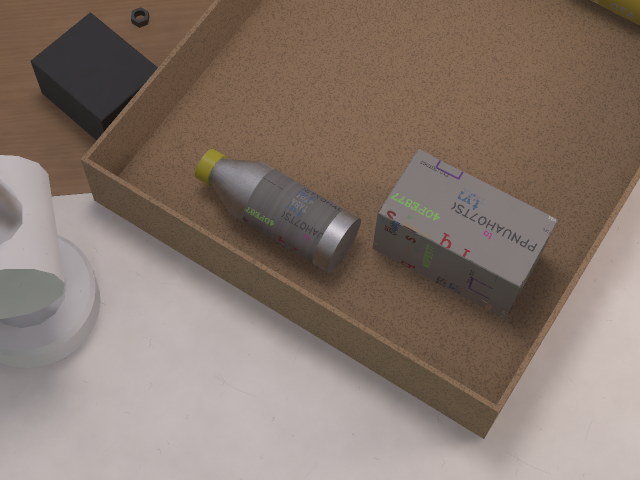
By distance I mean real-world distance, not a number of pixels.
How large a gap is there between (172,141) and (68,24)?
168mm

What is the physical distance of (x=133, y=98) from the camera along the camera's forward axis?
3.294 feet

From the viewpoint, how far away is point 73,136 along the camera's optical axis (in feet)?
3.517

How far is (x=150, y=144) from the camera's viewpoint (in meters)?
1.068

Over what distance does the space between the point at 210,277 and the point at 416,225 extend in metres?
0.189

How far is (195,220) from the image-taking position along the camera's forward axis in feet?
3.398

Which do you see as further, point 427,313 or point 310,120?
point 310,120

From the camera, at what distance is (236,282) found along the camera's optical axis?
39.42 inches

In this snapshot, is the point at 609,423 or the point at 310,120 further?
the point at 310,120

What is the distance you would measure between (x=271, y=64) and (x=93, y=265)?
0.845 ft

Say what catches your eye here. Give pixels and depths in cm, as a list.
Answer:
- bottle [281,208]: 98.5 cm
- box [91,74]: 103.5 cm

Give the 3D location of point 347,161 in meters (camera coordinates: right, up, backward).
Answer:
(0.025, 0.071, -1.064)

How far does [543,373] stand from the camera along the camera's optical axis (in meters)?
0.985

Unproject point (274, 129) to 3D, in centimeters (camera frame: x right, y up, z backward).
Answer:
(-4.2, 10.2, -107.7)

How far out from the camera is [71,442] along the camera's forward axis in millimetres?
951

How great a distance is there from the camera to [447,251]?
3.130ft

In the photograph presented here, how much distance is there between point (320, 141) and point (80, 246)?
236 millimetres
